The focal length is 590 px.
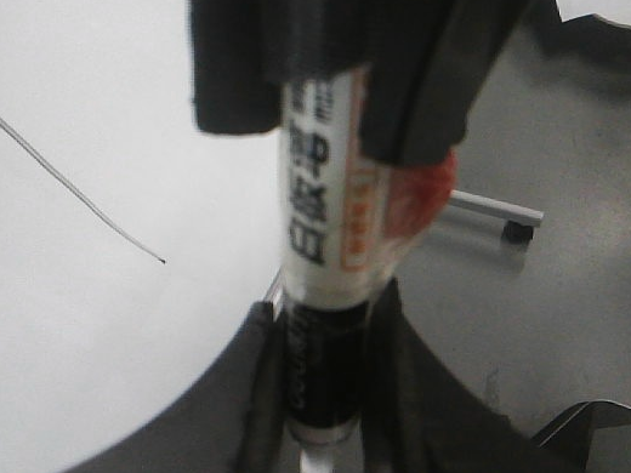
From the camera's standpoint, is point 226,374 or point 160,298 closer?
point 226,374

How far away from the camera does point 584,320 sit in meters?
1.142

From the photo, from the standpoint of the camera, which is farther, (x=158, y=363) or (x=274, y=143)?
(x=274, y=143)

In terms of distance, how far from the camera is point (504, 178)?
135.2 cm

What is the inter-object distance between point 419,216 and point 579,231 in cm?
128.1

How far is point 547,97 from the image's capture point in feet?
4.808

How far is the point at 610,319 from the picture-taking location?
113.6 centimetres

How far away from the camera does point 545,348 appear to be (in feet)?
3.687

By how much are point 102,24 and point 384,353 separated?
329 millimetres

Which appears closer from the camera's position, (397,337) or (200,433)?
(200,433)

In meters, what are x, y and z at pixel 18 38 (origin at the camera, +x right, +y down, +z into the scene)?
(-0.164, -0.110, 0.330)

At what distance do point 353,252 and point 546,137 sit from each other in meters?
1.439

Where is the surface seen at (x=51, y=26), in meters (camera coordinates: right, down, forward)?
(-0.151, -0.120, 0.341)

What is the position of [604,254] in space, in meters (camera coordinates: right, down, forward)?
(0.590, 0.035, 1.212)

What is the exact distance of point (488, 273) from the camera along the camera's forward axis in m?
1.227

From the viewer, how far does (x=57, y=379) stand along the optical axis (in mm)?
345

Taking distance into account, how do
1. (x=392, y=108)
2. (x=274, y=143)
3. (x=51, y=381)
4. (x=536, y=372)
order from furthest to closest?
(x=536, y=372) > (x=274, y=143) > (x=51, y=381) > (x=392, y=108)

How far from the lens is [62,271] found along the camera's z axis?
34.6cm

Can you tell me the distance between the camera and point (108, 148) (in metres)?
0.362

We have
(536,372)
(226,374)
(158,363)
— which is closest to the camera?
(226,374)

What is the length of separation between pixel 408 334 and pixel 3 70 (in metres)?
0.310

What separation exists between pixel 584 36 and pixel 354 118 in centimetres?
172.4

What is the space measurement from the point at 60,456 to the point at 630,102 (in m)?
1.467
